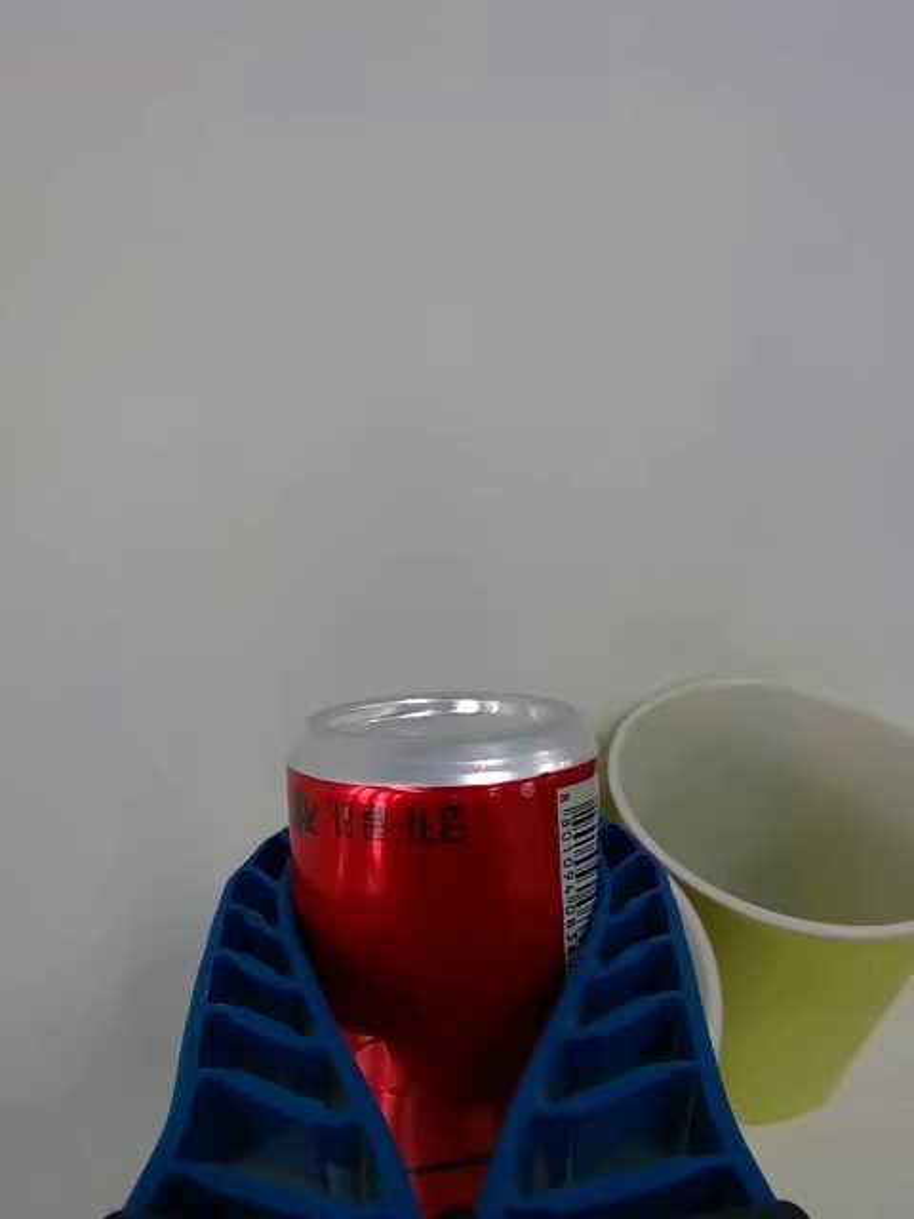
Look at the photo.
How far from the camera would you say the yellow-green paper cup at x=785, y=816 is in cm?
53 cm
